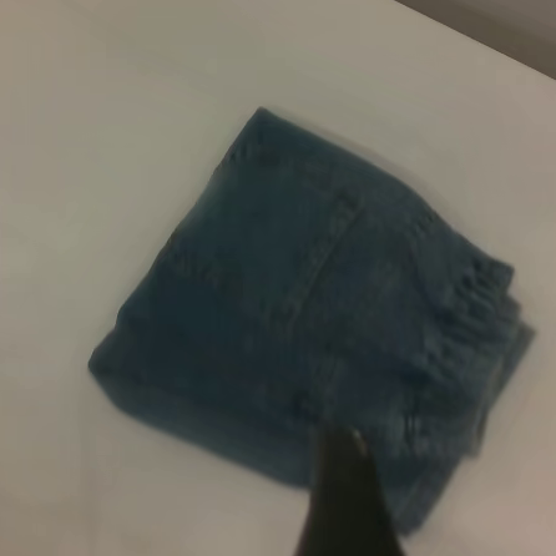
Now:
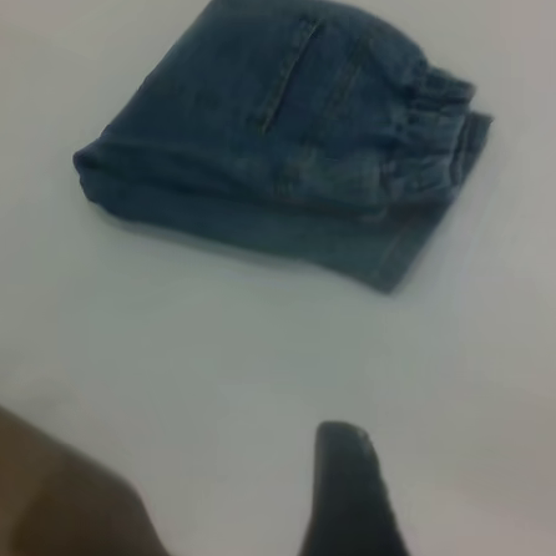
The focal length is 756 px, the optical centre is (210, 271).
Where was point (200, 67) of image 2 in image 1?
[226, 237]
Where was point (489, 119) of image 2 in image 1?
[532, 333]
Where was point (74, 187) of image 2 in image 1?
[89, 375]
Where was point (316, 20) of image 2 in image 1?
[356, 203]
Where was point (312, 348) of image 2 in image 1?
out of view
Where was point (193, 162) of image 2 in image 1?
[212, 381]
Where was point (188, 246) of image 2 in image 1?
[204, 464]
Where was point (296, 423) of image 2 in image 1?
out of view
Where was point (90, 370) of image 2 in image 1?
out of view
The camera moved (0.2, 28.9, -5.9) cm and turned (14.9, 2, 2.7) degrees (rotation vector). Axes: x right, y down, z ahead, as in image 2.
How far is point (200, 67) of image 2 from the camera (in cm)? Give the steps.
Same point in image 1: (226, 237)
Lens distortion: small
Corrected for the turn = (226, 237) rotated by (-14.9, -2, -2.7) degrees = (203, 436)
Parallax in y = 436 - 67 = 369 px
Pixels from centre = 436 - 271 = 165 px
Depth = (focal length * move down - pixels from centre * move ahead) / parallax = (756 * 28.9 - 165 * (-5.9)) / 369 = (21848.4 - (-973.5)) / 369 = 22821.9 / 369 = 61.8 cm
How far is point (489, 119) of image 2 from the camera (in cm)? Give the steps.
Same point in image 1: (532, 333)
Lens distortion: small
Corrected for the turn = (532, 333) rotated by (-14.9, -2, -2.7) degrees = (525, 522)
Parallax in y = 522 - 119 = 403 px
Pixels from centre = 522 - 271 = 251 px
Depth = (focal length * move down - pixels from centre * move ahead) / parallax = (756 * 28.9 - 251 * (-5.9)) / 403 = (21848.4 - (-1480.9)) / 403 = 23329.3 / 403 = 57.9 cm
